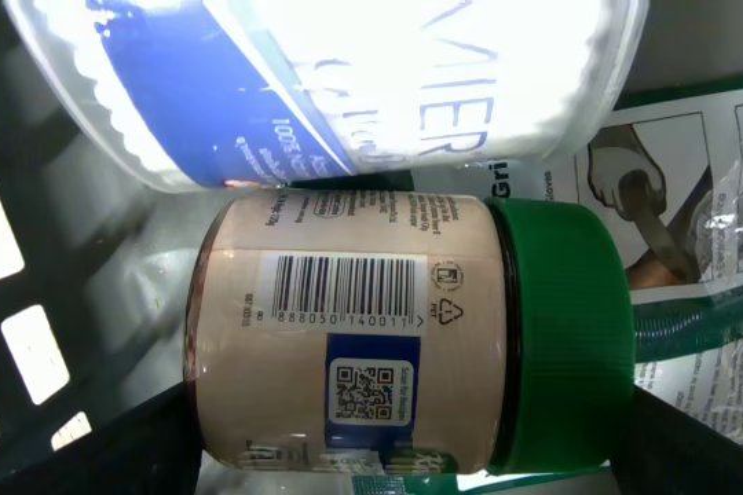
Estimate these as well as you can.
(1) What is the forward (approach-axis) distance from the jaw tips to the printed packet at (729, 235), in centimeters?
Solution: around 5.6 cm
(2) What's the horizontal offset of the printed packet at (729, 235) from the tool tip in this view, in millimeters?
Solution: right 104 mm
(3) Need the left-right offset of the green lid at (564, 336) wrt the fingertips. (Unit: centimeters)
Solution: right 3.0 cm
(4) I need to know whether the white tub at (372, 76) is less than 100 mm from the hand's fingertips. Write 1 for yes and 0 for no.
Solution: 1
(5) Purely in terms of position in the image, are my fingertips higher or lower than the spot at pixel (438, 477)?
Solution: higher
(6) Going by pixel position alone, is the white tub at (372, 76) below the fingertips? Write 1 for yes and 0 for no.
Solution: 0
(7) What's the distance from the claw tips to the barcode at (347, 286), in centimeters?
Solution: around 3.2 cm
